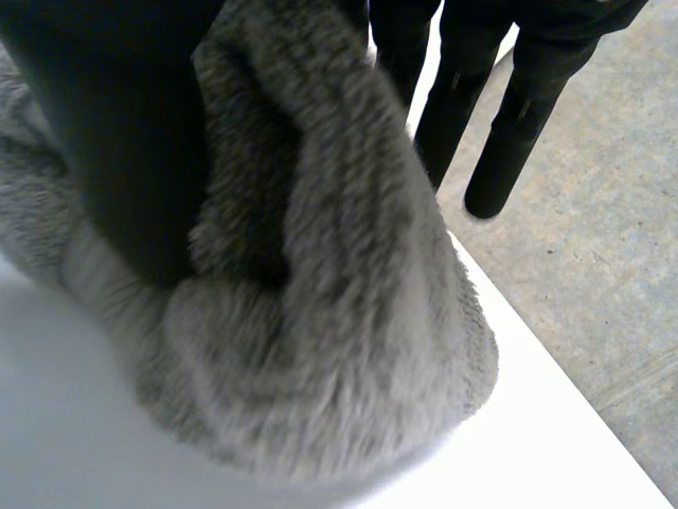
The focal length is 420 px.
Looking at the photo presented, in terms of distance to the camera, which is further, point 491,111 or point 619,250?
point 491,111

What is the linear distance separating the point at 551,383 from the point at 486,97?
57.1 cm

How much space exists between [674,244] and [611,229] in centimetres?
7.5

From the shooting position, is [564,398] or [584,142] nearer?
[564,398]

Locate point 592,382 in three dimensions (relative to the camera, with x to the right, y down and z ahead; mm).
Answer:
(350, 179, 563)

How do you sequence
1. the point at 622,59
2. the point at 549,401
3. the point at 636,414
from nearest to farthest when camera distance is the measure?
the point at 549,401, the point at 636,414, the point at 622,59

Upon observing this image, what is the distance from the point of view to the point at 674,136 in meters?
0.58

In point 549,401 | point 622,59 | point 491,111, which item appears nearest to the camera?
point 549,401

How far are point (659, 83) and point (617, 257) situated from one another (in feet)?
0.90

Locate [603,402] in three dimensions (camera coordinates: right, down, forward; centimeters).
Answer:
(35.6, 20.1, 54.9)

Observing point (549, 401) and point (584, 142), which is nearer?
point (549, 401)

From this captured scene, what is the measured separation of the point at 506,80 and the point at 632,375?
55.7cm

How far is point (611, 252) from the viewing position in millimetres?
594

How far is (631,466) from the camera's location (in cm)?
46.7

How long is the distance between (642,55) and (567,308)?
1.353 ft

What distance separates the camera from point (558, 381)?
0.51 metres

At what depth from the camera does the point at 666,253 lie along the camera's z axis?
0.55 metres

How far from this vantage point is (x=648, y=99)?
2.033ft

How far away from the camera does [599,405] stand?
55.1cm

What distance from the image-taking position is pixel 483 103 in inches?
32.08

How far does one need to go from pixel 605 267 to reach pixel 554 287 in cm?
7.3

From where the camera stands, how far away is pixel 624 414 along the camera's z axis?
0.53 metres

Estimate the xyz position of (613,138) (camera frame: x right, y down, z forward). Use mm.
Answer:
(429, -174, 637)
